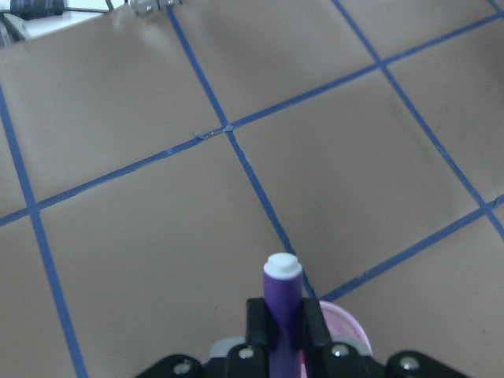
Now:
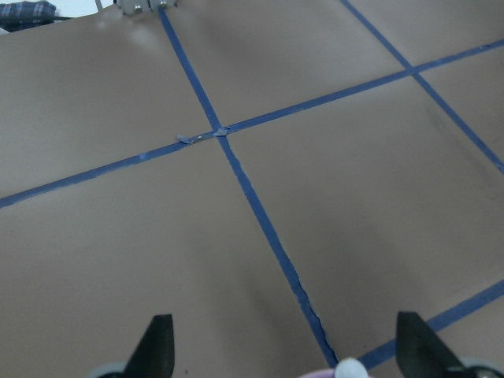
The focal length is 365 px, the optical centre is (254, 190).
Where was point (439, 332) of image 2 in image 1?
[383, 273]
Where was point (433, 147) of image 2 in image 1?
[392, 135]
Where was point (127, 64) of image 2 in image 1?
[145, 66]
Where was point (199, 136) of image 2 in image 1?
[212, 132]
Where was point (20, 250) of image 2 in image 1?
[91, 228]
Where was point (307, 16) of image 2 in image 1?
[295, 9]
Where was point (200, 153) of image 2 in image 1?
[213, 146]
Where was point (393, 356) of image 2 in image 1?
[351, 290]
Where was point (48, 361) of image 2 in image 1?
[126, 303]
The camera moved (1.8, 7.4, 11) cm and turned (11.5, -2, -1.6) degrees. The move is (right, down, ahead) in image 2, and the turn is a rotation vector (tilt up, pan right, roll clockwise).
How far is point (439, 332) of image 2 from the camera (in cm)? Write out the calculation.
Match in image 1: (383, 273)
Lens distortion: small
Without the rotation = (383, 273) rotated by (-11.5, 2, 1.6) degrees = (404, 361)
Parallax in x = 404 - 439 = -35 px
Pixels from centre = 404 - 254 = 150 px
Depth = (focal length · move right - pixels from centre · move ahead) / parallax = (365 · 1.8 - 150 · 11) / (-35) = (657 - 1650) / (-35) = -993 / (-35) = 28.4 cm
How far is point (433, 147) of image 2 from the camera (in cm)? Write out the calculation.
Match in image 1: (392, 135)
Lens distortion: small
Without the rotation = (392, 135) rotated by (-11.5, 2, 1.6) degrees = (406, 213)
Parallax in y = 213 - 147 = 66 px
Pixels from centre = 213 - 190 = 23 px
Depth = (focal length · move down - pixels from centre · move ahead) / parallax = (365 · 7.4 - 23 · 11) / 66 = (2701 - 253) / 66 = 2448 / 66 = 37.1 cm
